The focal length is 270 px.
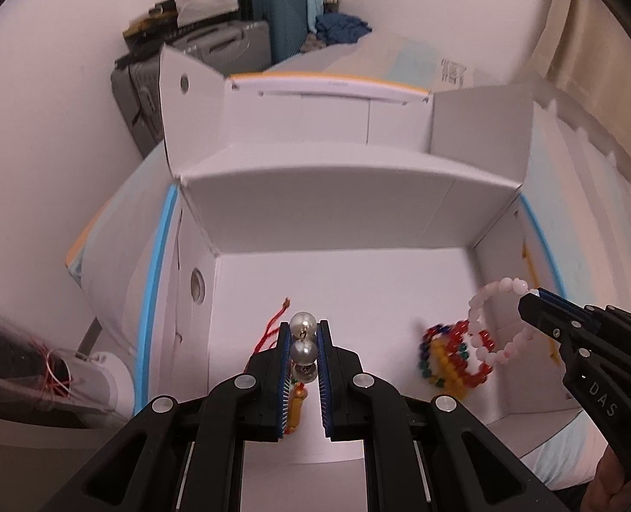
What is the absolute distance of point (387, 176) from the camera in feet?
0.685

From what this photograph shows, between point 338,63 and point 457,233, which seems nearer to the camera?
point 457,233

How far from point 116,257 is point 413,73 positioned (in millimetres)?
922

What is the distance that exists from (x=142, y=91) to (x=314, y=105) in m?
0.438

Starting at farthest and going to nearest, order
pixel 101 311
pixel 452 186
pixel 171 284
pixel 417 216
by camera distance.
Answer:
pixel 101 311 → pixel 417 216 → pixel 452 186 → pixel 171 284

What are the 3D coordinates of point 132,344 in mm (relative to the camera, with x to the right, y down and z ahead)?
(-229, 109, 265)

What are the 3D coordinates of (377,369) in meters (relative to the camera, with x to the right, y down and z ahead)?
(0.061, 0.109, 0.236)

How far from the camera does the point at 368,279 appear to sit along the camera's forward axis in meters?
0.284

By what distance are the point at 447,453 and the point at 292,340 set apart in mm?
79

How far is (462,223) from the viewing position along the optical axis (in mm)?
267

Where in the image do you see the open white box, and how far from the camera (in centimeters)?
(348, 226), 26.4 centimeters

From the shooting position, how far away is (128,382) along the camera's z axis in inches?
25.11

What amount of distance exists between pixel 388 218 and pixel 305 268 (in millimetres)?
102

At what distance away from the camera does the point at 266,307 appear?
262 millimetres

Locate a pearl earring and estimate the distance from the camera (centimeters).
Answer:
(302, 351), 10.5 centimeters

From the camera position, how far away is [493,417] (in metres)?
0.207

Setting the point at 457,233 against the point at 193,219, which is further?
the point at 457,233

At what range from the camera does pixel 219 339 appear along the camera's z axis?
9.56 inches

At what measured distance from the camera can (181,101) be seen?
0.619 ft
